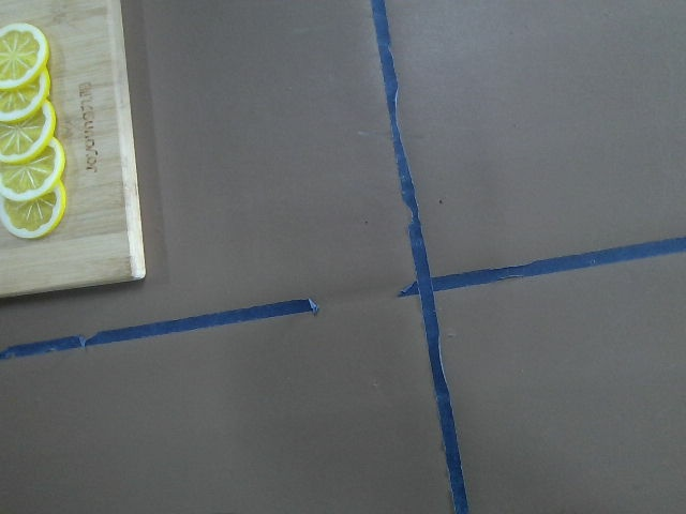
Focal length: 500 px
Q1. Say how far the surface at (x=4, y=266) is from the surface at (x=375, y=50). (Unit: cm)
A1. 33.2 cm

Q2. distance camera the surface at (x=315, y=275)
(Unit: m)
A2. 0.368 m

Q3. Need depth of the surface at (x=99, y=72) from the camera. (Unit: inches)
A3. 15.1 in

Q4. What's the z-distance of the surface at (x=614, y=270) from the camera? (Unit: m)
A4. 0.338 m

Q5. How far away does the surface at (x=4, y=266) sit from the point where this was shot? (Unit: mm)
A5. 387 mm

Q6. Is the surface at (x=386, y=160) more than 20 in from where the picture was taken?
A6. nope

